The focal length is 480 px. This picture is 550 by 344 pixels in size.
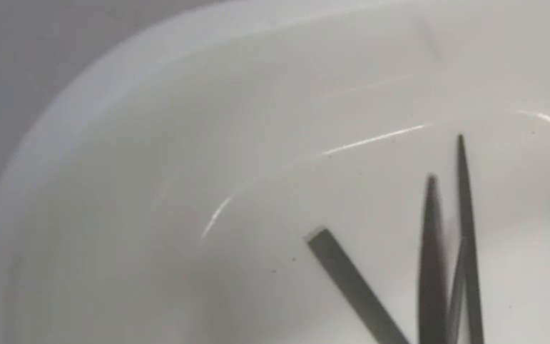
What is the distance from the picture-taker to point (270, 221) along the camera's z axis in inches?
5.96

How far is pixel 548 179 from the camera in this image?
149 mm

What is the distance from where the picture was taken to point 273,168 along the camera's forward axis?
15.2 cm

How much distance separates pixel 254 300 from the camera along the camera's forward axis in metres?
0.150

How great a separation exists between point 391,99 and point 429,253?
0.048 m

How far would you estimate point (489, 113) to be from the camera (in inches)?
5.90

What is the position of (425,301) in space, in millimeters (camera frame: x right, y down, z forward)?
(49, 39, 145)

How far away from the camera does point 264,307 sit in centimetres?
15.0

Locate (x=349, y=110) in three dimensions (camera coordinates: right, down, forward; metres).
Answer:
(0.024, -0.017, 0.148)

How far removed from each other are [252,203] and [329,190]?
0.024m

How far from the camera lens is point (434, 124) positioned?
15.1 centimetres

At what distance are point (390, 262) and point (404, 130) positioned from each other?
4.0 centimetres

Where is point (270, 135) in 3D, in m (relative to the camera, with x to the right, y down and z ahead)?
(0.000, -0.009, 0.149)

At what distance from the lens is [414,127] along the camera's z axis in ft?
0.496

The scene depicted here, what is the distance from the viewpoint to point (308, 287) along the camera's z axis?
0.151 meters
